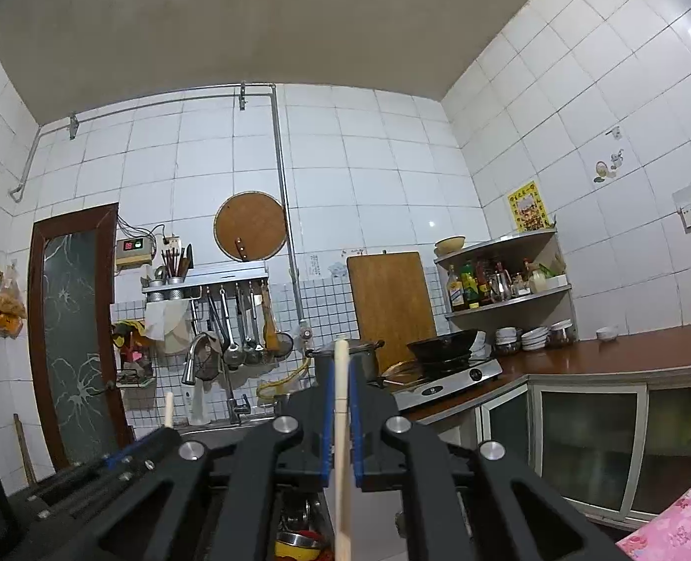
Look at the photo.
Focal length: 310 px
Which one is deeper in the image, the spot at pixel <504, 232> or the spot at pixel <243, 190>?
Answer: spot at pixel <504, 232>
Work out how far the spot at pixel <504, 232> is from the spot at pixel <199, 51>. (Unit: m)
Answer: 2.2
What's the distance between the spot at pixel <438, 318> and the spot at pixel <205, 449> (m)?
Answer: 1.7
